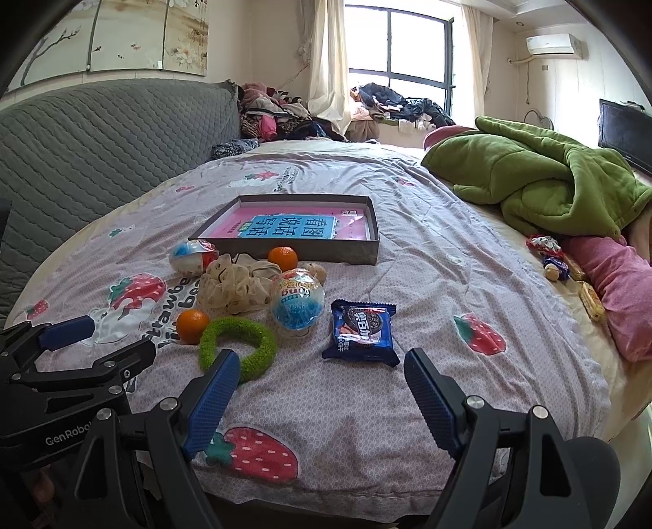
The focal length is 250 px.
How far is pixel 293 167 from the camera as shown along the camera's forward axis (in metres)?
0.829

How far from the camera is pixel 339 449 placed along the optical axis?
157 mm

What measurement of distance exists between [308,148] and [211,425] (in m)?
1.531

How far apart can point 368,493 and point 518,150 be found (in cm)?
82.9

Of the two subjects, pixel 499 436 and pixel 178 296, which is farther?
pixel 178 296

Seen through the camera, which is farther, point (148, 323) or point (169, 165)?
point (169, 165)

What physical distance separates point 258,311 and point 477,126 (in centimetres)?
99.8

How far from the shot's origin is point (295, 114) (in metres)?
1.862

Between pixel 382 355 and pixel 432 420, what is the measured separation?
0.442 ft

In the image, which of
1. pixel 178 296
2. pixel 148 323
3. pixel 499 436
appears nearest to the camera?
pixel 499 436

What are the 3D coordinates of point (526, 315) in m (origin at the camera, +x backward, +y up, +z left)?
(-0.249, -0.041, -0.268)

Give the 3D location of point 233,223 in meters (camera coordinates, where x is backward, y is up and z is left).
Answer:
(-0.479, 0.126, 0.185)

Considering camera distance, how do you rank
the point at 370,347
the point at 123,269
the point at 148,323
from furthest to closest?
the point at 123,269
the point at 148,323
the point at 370,347

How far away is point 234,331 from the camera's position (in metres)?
0.234

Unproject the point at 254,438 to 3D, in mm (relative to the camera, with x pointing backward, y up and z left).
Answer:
(-161, -118, 53)

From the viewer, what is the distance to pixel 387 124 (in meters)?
2.420

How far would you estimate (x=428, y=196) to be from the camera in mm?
623

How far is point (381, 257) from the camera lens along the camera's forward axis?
366 mm

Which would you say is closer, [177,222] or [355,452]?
[355,452]

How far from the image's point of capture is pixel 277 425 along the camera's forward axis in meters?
0.167

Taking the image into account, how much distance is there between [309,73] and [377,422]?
3052mm

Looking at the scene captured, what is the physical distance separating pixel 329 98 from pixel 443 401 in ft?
9.172

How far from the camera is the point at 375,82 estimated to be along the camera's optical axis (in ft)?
8.375
